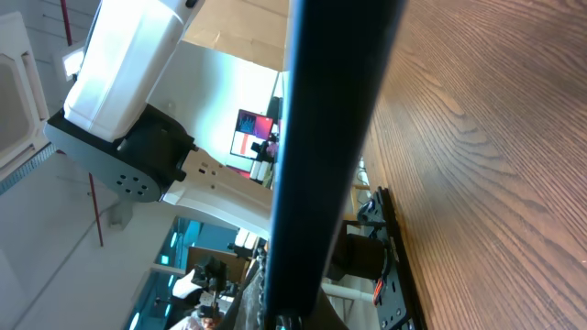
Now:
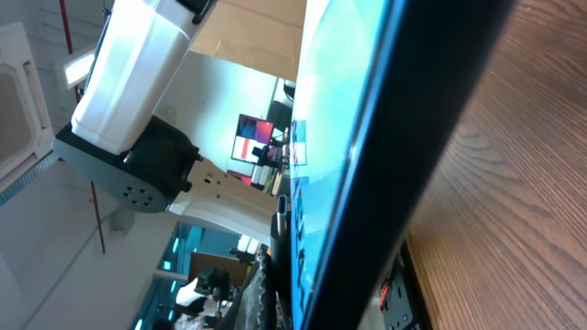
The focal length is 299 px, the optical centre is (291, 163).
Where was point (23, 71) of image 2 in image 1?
[21, 62]
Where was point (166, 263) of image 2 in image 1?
[164, 257]
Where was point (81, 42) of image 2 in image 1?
[80, 34]
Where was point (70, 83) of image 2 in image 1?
[69, 75]
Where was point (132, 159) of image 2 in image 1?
[126, 147]
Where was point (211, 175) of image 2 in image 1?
[206, 165]
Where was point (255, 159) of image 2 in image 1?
[254, 155]
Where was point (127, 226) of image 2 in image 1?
[126, 220]
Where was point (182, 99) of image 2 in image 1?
[182, 93]
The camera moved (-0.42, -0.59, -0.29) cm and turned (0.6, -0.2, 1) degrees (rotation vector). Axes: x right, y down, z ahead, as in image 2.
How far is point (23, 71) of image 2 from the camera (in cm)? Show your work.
Same point in image 1: (21, 62)
Lens distortion: small
Corrected for the turn = (21, 62) rotated by (-0.6, 0.2, -1) degrees = (22, 70)
Disparity in x = 22 − 23 = -1 px, too small to triangulate
Depth by eye ≈ 268.4 cm
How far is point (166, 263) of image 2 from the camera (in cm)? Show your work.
Same point in image 1: (164, 257)
Lens distortion: small
Corrected for the turn = (164, 257) rotated by (-0.6, 0.2, -1) degrees = (166, 263)
Disparity in x = 166 − 166 = 0 px, too small to triangulate
Depth by eye ≈ 489.1 cm
